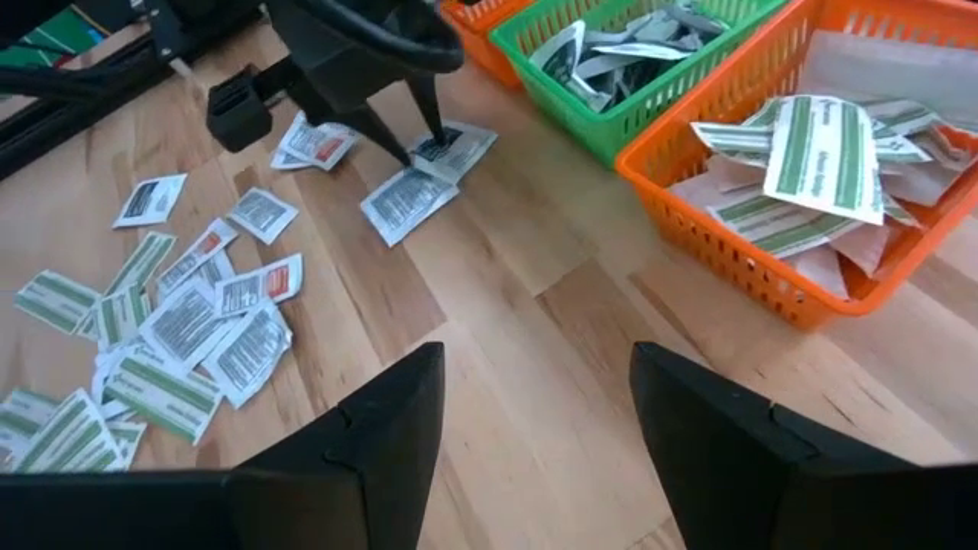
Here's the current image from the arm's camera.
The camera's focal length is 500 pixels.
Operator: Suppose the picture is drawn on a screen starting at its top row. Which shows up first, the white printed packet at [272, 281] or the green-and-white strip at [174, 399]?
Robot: the white printed packet
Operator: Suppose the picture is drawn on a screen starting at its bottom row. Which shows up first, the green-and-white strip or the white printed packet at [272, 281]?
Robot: the green-and-white strip
